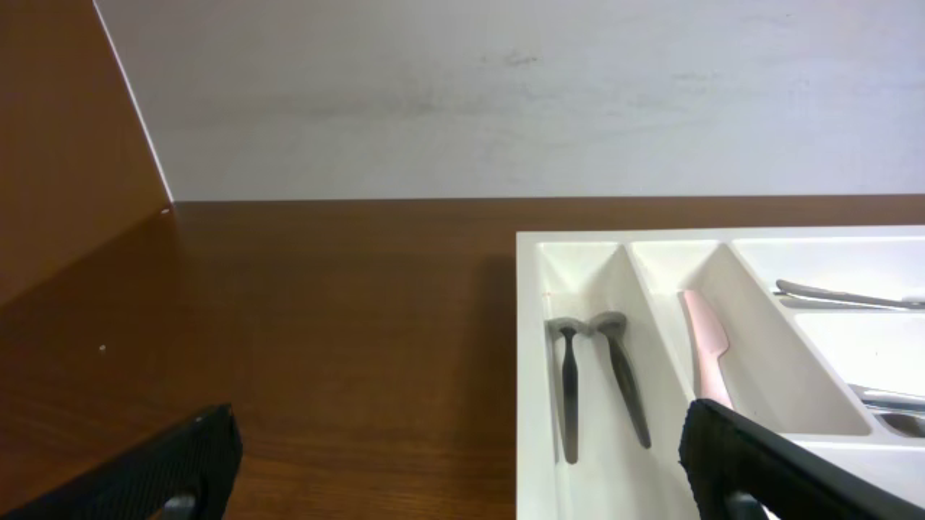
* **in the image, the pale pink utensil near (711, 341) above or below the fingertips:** above
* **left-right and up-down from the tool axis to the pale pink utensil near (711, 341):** 18.4 centimeters to the right, then 13.4 centimeters down
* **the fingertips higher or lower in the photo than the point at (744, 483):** higher
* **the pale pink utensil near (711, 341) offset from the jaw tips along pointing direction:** 21.5 centimeters
